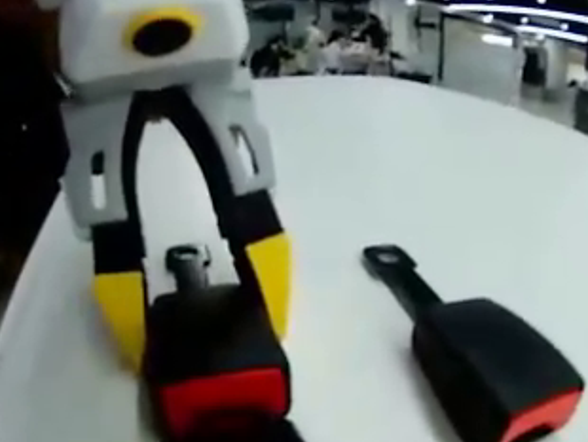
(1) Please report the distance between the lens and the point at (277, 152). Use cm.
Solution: 48
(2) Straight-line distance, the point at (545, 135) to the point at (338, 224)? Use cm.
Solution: 73
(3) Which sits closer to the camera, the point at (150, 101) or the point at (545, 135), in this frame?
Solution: point at (150, 101)
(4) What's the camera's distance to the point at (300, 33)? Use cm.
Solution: 554
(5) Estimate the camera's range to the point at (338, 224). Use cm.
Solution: 30
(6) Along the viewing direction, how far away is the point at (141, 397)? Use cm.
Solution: 15
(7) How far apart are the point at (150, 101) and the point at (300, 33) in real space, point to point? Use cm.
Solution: 603
